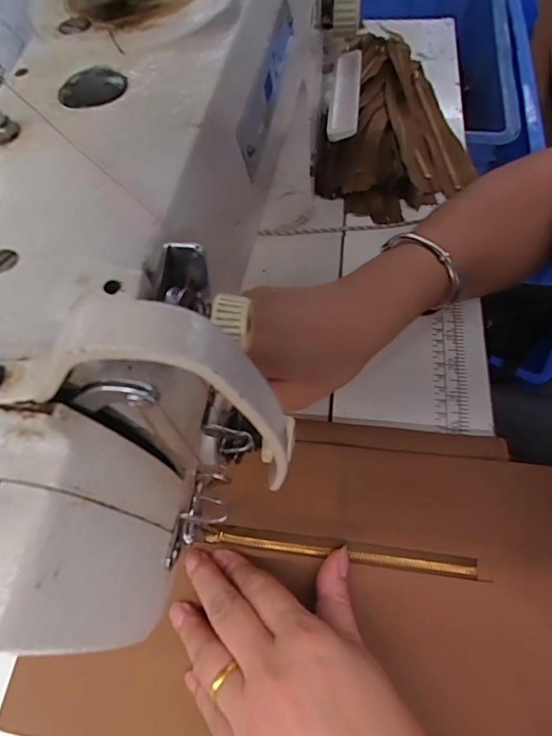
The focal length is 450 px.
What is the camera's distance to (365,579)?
0.274 m

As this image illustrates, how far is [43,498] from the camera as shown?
0.301 feet

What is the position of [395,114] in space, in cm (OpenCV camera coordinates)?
(11.5, -24.2, 43.5)

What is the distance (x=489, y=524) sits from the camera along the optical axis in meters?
0.278

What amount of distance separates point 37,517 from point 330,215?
0.390 metres

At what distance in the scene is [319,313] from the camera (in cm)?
26.8

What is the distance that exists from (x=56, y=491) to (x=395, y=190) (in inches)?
15.26

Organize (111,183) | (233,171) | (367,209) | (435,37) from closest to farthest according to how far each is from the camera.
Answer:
(111,183)
(233,171)
(367,209)
(435,37)

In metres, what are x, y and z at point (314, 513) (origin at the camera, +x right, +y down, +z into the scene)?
(0.025, 0.093, 0.289)

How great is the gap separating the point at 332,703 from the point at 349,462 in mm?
137

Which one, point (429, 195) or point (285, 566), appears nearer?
point (285, 566)

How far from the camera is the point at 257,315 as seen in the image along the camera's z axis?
257 millimetres

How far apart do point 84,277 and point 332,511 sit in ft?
0.746

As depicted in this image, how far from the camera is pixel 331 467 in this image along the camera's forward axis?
0.302 meters

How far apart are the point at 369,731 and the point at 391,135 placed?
439mm

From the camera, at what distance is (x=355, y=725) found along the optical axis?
0.635 feet

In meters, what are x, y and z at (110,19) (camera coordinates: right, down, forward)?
(-0.059, -0.124, 0.161)

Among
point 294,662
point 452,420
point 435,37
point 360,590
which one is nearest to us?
point 294,662

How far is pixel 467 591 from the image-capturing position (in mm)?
265

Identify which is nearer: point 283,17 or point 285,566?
point 283,17

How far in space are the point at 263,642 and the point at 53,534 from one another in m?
0.166

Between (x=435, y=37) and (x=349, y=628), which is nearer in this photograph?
(x=349, y=628)

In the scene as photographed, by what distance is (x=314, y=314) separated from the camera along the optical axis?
267 mm
